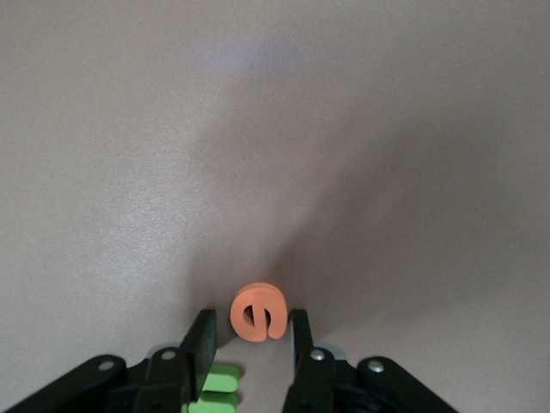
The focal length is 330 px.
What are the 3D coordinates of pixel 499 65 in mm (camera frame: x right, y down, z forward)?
(96, -61, 142)

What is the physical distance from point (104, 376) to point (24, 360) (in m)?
0.094

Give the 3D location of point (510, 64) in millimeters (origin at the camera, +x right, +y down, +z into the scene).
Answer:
(100, -61, 142)

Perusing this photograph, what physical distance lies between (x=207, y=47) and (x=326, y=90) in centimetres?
5.4

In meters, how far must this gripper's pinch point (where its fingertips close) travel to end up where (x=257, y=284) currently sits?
0.028

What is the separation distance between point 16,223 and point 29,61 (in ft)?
0.238

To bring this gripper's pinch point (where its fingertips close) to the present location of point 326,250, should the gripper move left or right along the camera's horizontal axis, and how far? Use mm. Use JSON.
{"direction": "right", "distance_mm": 33}

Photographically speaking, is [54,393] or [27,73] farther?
[27,73]

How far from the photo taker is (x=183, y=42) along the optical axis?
141mm

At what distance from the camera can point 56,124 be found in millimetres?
146

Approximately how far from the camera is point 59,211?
0.152 metres

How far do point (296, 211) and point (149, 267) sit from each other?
74mm

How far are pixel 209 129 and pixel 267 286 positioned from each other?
0.074m

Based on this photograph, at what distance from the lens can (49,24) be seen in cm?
14.1

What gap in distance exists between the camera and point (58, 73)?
0.143 m

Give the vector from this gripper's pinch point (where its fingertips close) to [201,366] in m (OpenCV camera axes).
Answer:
(-0.019, 0.003, -0.033)

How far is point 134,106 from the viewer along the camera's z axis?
14.5 cm

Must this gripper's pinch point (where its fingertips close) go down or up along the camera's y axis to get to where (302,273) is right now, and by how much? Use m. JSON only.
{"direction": "up", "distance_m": 0.029}

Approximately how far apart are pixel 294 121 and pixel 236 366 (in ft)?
0.392

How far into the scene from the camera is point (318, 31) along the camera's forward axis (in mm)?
140

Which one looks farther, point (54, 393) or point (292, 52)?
point (292, 52)

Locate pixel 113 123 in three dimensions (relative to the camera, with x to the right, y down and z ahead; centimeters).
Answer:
(-7.3, -3.7, 14.6)

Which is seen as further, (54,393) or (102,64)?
(102,64)

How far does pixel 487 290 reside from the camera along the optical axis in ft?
0.510

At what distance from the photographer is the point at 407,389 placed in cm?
9.8
